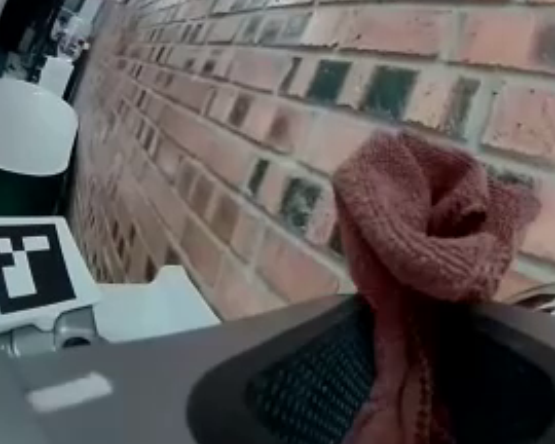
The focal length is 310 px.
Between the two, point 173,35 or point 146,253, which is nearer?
point 146,253

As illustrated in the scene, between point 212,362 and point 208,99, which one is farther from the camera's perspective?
point 208,99

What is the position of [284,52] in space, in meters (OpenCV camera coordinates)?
(-0.003, -0.201, 0.354)

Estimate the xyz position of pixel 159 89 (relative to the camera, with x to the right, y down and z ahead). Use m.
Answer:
(-0.286, -0.283, 0.713)

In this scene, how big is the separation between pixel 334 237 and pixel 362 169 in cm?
18.2

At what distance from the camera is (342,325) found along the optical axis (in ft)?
0.31

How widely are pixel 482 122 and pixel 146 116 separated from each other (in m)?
0.75

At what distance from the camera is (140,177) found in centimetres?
69.5

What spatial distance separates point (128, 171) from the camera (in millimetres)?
785

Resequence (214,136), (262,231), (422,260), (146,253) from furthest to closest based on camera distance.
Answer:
(146,253) > (214,136) > (262,231) > (422,260)

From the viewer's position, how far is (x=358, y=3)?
10.57 inches

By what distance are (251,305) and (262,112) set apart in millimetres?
215

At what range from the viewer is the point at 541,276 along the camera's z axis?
14.1 centimetres

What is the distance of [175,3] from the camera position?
82.7 centimetres

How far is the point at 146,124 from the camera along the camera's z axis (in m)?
0.73

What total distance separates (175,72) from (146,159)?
18.6cm

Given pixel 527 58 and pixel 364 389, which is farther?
pixel 527 58

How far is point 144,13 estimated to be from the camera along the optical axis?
46.64 inches

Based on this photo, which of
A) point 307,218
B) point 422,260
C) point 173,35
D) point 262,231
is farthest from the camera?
point 173,35

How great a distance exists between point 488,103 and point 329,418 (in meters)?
0.20

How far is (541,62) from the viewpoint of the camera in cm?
13.3

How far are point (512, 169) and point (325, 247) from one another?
0.548ft

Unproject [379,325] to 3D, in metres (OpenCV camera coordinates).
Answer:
(0.032, 0.036, 0.103)
